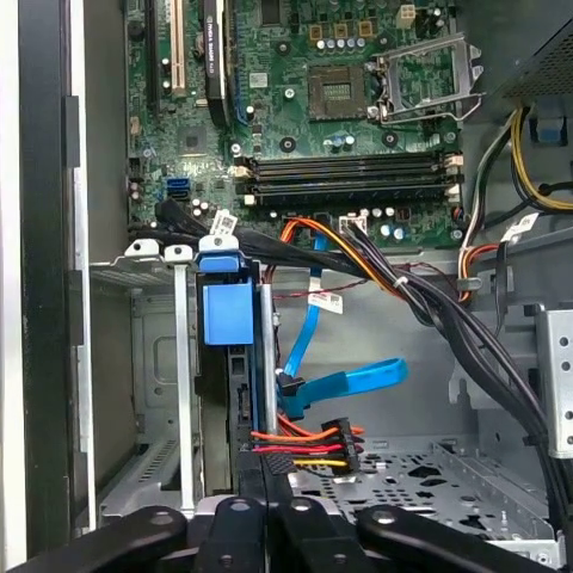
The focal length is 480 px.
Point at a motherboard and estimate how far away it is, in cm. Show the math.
Location: (275, 110)
Edge pixels: (129, 124), (457, 124)
Apparent size = 457 - 129 = 328 px
True size ≈ 24.1 cm
Depth = focal length * true size / apparent size = 480 * 24.1 / 328 = 35.3 cm
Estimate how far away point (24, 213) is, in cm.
19.6
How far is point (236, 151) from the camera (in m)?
0.350
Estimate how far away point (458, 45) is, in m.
0.326
